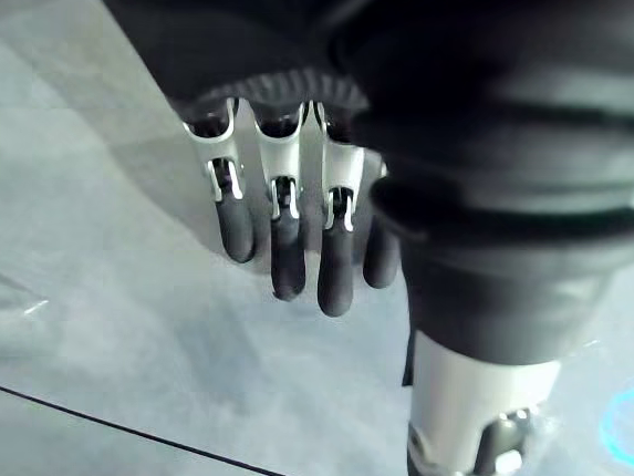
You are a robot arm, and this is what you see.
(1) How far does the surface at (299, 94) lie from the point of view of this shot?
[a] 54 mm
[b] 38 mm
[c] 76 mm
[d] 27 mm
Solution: c
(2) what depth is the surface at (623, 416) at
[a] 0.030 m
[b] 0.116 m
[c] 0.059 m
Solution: b
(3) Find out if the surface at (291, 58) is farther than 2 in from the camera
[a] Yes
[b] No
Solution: a
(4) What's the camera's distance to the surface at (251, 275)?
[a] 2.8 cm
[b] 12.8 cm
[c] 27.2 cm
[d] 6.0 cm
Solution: b
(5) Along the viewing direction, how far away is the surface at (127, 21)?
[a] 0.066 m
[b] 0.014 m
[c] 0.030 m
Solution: a
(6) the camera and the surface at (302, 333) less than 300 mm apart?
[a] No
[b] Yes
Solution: b
